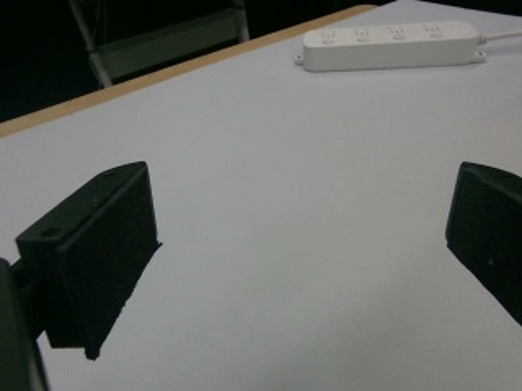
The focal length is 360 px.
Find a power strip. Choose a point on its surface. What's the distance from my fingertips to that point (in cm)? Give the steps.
Where the fingertips would meet: at (309, 202), depth ≈ 11.2 cm
Power strip: at (431, 44), depth ≈ 40.8 cm
Forward = object depth − fingertip depth = 40.8 − 11.2 = 29.6 cm
Right of the fingertips ≈ 16.8 cm
Down from the fingertips ≈ -17.7 cm
Distance = √(forward² + right² + down²) = √(29.6² + 16.8² + (-17.7)²) = 38.4 cm
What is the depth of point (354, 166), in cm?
29.5
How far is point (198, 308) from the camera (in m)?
0.21
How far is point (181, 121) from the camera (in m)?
0.39
